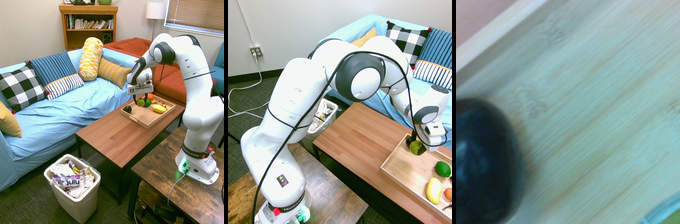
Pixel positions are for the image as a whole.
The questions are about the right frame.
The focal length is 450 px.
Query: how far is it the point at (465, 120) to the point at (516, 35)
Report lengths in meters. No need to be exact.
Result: About 0.05 m.
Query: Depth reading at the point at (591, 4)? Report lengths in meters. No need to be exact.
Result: It's 0.23 m away.
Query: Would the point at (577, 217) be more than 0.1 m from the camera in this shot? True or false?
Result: true
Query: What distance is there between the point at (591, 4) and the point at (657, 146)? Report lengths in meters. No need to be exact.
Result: It's about 0.08 m.
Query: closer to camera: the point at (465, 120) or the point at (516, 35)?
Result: It's the point at (465, 120).
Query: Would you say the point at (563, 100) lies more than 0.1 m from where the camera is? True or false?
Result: true
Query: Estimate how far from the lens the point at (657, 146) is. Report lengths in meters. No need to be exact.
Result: About 0.23 m.
